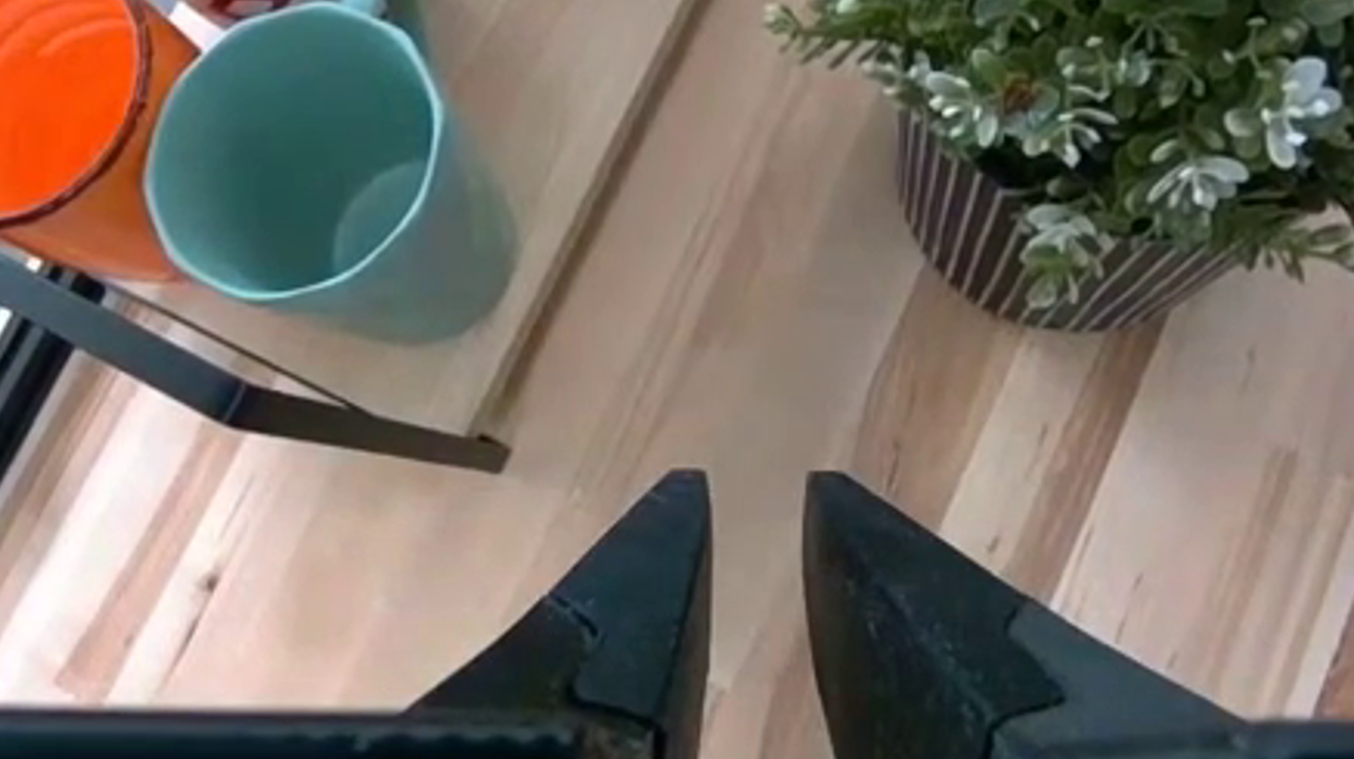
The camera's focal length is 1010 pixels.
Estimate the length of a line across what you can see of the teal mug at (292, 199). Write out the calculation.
Real size: about 8.5 cm
Edge pixels: (169, 252), (457, 129)
Size in pixels = sqrt((457 - 169)^2 + (252 - 129)^2) = 313 px
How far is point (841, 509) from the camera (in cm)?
9.3
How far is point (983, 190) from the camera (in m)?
0.277
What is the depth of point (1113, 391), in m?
0.364
